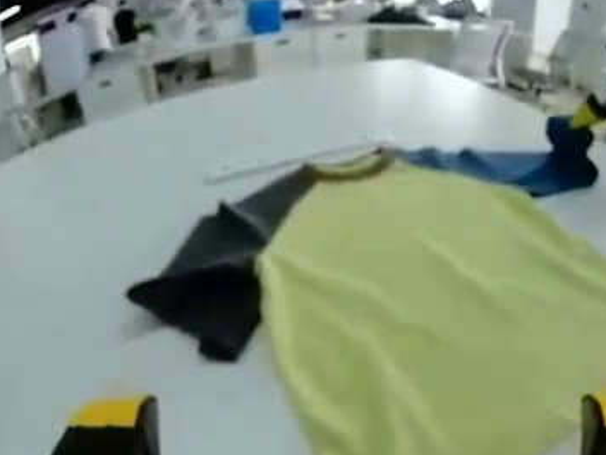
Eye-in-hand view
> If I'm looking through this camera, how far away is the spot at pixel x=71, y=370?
Roughly 265 millimetres from the viewpoint.
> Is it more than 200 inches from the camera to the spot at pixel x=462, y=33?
nope
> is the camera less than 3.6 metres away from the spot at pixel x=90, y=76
yep
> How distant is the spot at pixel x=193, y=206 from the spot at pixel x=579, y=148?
Around 534 millimetres, point to point.
